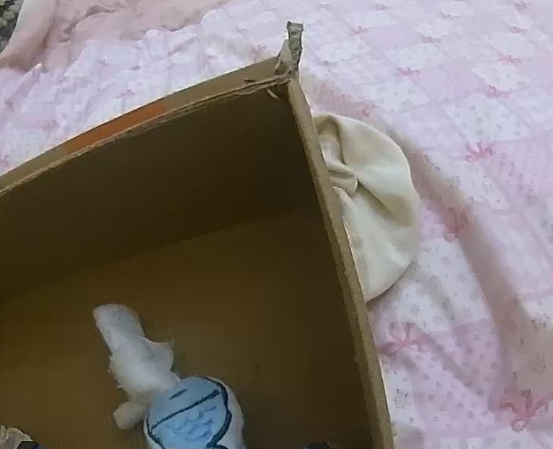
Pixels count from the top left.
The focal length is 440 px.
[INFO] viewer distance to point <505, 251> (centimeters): 25.6
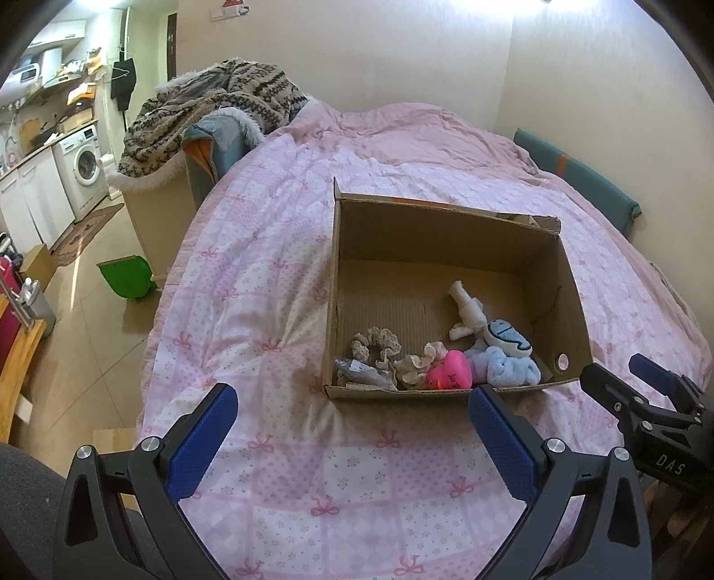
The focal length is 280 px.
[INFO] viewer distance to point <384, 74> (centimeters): 128.7
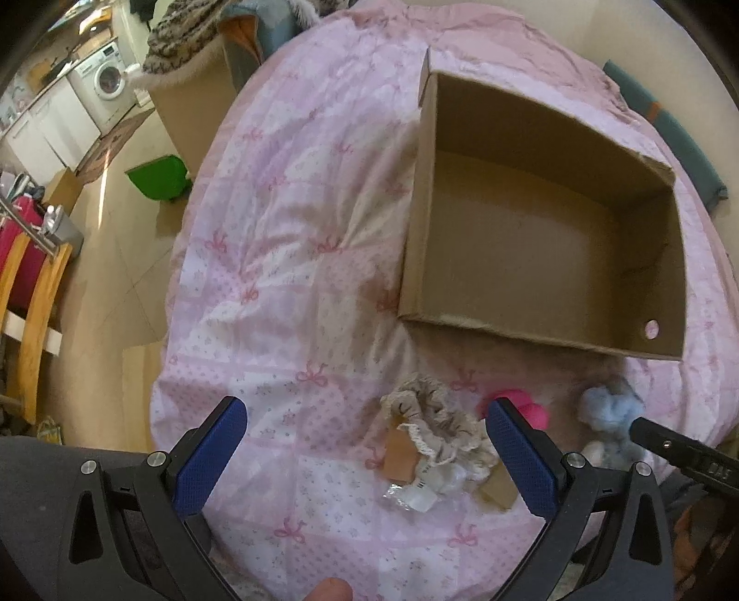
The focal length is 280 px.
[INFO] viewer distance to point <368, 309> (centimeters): 22.9
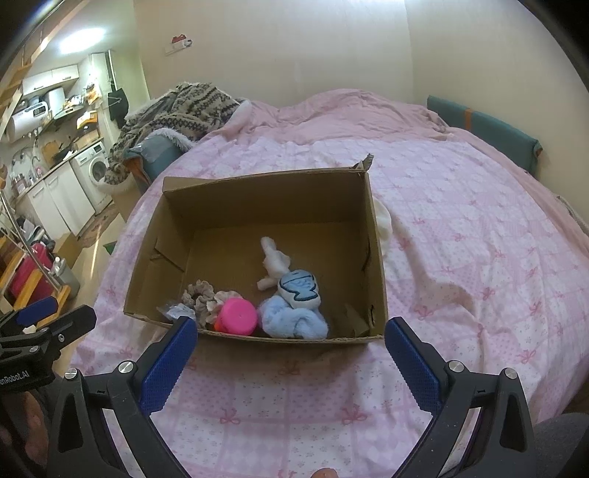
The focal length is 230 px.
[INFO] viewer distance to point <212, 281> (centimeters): 32.2
